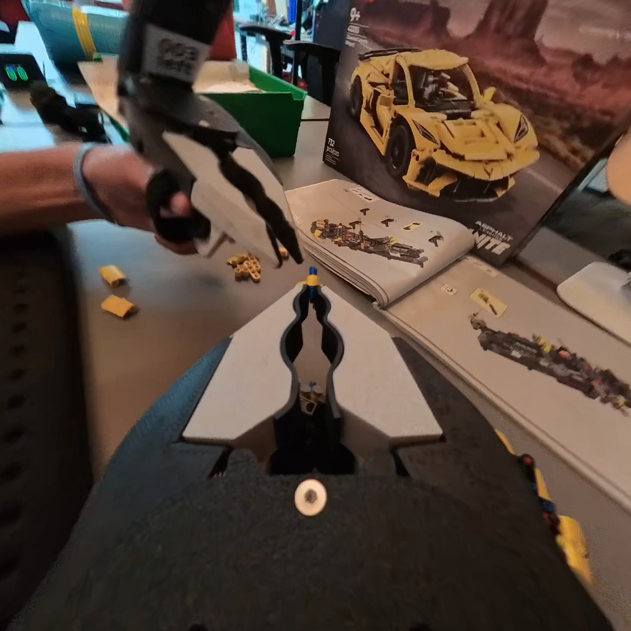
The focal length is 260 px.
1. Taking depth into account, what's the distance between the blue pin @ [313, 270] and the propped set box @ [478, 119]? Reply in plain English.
13.1 inches or so.
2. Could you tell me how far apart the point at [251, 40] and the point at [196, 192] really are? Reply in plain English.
Best guess: 197.1 inches.
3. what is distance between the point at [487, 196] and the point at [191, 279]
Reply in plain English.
Close to 14.8 inches.
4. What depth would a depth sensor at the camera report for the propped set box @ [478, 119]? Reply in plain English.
12.5 inches.
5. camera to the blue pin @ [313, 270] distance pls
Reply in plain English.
Roughly 5.9 inches from the viewpoint.
